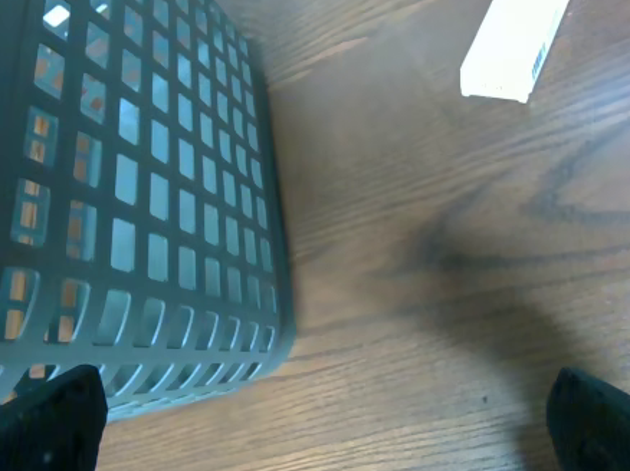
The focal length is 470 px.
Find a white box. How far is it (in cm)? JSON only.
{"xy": [507, 58], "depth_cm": 33.4}
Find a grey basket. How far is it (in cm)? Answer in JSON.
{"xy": [71, 234], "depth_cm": 18.5}
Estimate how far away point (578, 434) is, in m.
0.084
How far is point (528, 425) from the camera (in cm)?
27.7
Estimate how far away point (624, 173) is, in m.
0.292
